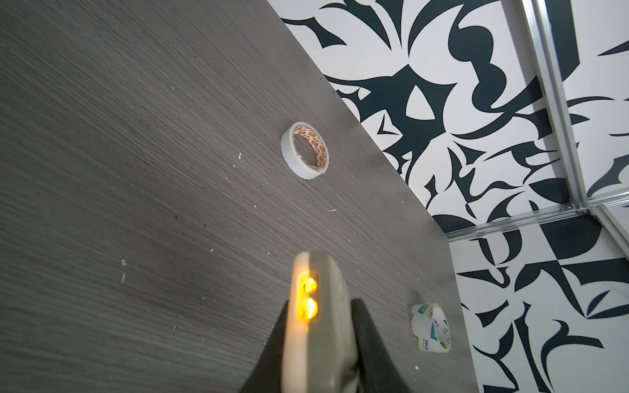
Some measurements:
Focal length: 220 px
I'm trying to tell which is farther from the camera, the batteries seen at (308,299) or the point at (137,40). Answer: point at (137,40)
Which is the more distant of the point at (421,147) and the remote control seen at (328,344)? Answer: point at (421,147)
Could you work out the distance between the remote control seen at (328,344) and the batteries seen at (308,299)? I need it in inches. Just the number. Answer: 0.5
Does the point at (406,76) lie farther from the camera than the point at (95,174)? Write 1 for yes and 0 for no. Answer: 1
Assess if the point at (244,156) is at a larger distance from the camera than the point at (309,101). Write 1 for yes and 0 for no. Answer: 0
Give the 3D distance separating the point at (137,40) and the point at (95,174). I need it in inches. Just the number. Answer: 6.2
How much distance separates the camera from the point at (390,218)? I need it in inches. Just the number. Answer: 22.9
